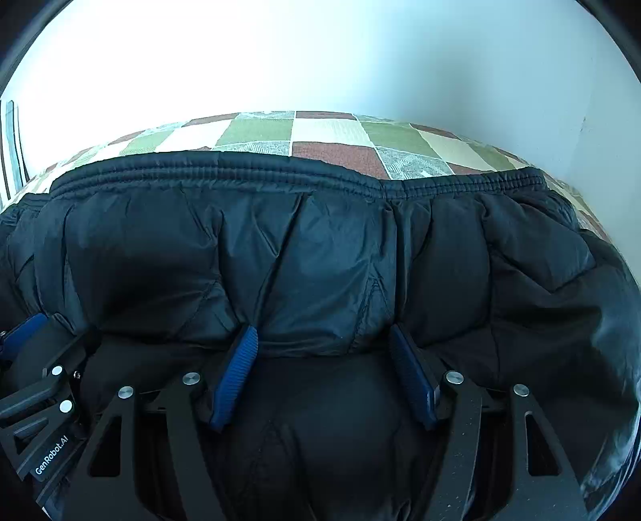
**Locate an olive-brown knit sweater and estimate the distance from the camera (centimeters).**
Not in the image.

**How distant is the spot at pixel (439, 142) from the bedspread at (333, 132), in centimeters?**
Roughly 18.3 centimeters.

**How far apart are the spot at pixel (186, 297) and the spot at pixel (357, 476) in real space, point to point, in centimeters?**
Roughly 10.2 centimeters.

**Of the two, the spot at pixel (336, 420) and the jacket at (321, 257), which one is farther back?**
The jacket at (321, 257).

